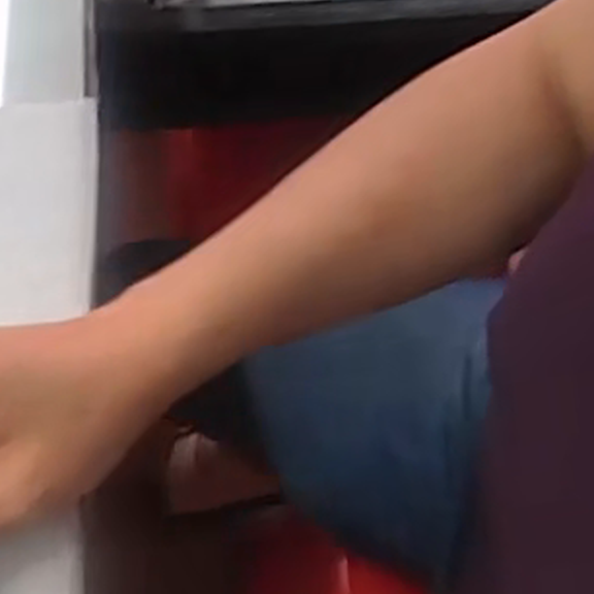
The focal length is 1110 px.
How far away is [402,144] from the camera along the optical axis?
41.1cm

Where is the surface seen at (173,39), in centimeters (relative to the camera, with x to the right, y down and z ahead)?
(-7.8, -16.1, 68.3)

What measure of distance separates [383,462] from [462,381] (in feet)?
0.23

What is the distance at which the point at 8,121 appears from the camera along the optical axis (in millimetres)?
462

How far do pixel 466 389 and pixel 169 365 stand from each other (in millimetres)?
255

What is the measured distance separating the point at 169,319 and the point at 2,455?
6.8 cm

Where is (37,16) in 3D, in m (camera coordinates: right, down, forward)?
(-0.119, -0.128, 0.493)

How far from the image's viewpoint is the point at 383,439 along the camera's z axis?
24.55 inches

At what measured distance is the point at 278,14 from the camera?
2.235 feet

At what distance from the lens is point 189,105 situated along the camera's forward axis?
0.74 metres

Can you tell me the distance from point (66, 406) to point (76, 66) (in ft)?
0.66

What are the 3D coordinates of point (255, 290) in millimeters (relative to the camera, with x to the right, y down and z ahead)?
(-15, -3, 388)

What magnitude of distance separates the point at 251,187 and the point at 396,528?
31.8cm

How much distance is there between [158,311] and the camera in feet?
1.25

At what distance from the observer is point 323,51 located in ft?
2.33

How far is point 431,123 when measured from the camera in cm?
41.1

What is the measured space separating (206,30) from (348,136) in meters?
0.29

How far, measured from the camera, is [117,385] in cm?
36.8
